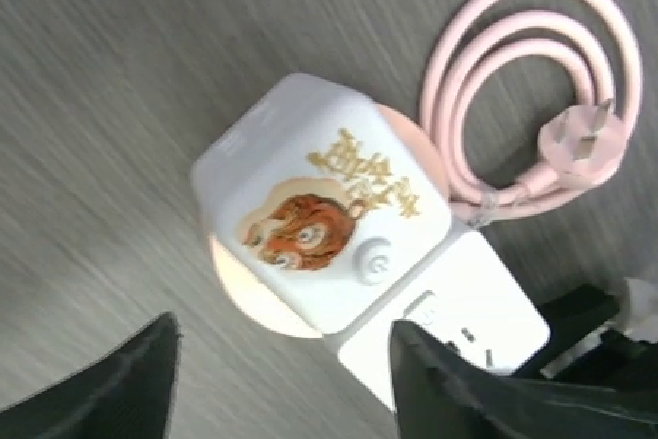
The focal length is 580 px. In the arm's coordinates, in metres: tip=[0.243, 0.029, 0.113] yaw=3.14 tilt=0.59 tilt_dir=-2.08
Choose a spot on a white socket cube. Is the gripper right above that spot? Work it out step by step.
White socket cube: pixel (453, 330)
Going straight down, the gripper lands at: (267, 298)
Gap right in the picture ≈ 0.061 m
Gap up in the picture ≈ -0.018 m
Picture right, in the arm's axes = (cos(yaw), sin(yaw)) = (cos(3.14), sin(3.14)) = (-1.000, 0.002)
Picture up, in the arm's axes = (-sin(yaw), cos(yaw)) = (-0.002, -1.000)
Move = gap right × picture right + gap up × picture up = 0.061 × (-1.000, 0.002) + (-0.018) × (-0.002, -1.000) = (-0.061, 0.018) m
Target = tip + move = (0.243, 0.029) + (-0.061, 0.018) = (0.182, 0.047) m
Length of the move = √((-0.061)² + 0.018²) = 0.064 m
Lined up (within 0.02 m)? 0.064 ≥ 0.02, so no
